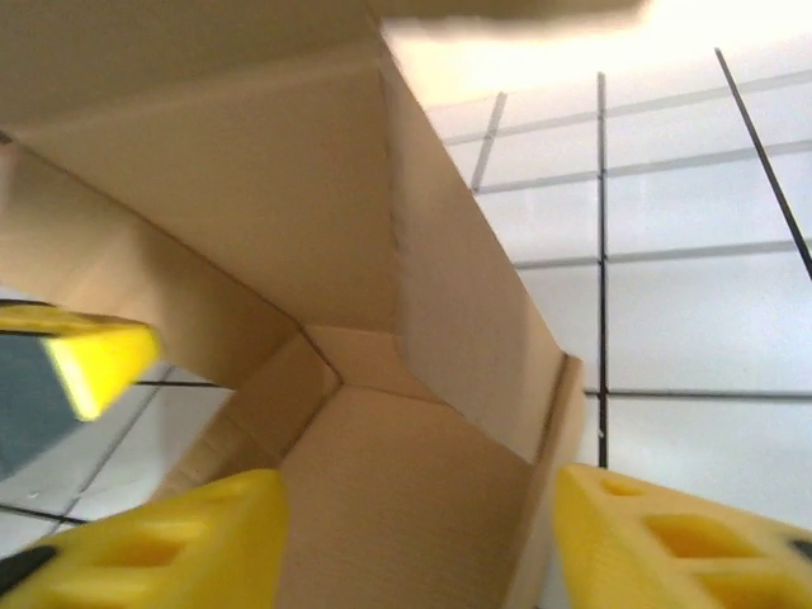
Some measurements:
In the image seen by the wrist camera, must the arm shift upward or downward to aim at the box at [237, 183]? Format: JSON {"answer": "up"}
The gripper must shift which way to line up with the box, left or right? Format: JSON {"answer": "left"}
Suppose you drive the end effector forward by 5 cm. Would you still come up short of the box? Format: JSON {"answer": true}
